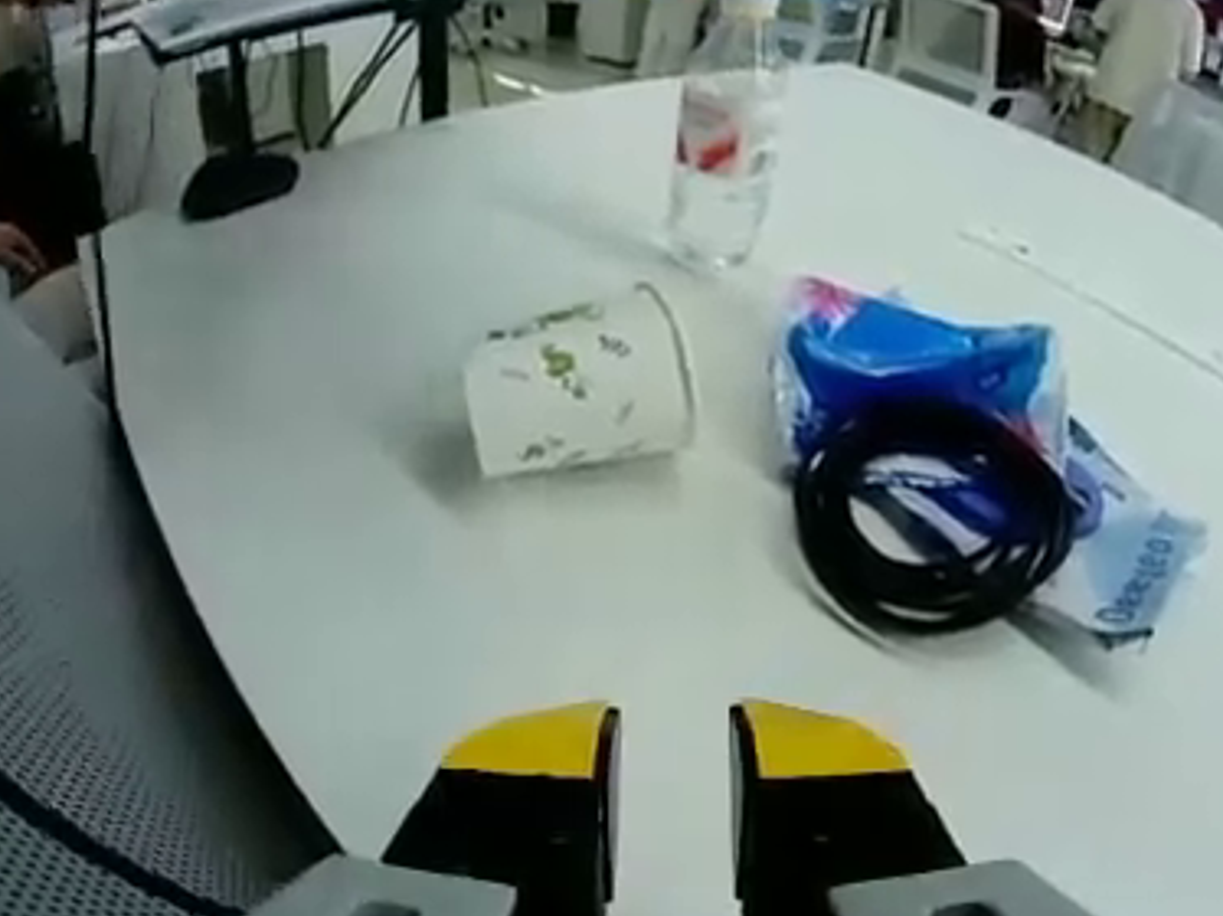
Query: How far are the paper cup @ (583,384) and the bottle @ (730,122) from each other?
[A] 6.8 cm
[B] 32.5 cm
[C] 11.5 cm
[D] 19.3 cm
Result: [D]
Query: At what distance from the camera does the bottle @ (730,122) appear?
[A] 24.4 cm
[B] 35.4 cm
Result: [B]
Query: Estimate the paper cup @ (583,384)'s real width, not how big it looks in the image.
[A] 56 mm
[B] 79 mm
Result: [B]
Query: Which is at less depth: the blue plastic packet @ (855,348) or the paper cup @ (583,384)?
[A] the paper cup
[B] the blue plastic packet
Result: [A]
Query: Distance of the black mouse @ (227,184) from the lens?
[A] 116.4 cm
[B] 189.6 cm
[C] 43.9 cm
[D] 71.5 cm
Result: [C]
